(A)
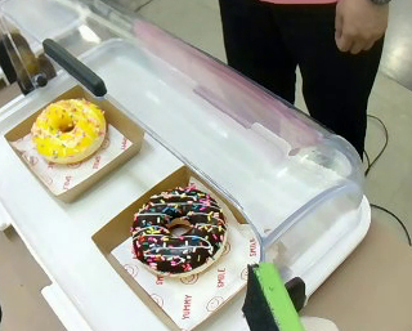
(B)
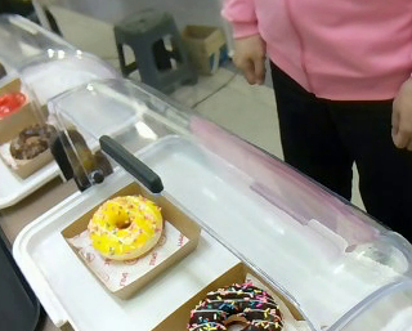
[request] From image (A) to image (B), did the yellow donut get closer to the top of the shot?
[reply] no
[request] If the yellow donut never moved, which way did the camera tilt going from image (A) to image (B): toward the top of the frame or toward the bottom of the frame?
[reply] toward the top of the frame
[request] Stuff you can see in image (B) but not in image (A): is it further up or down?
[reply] up
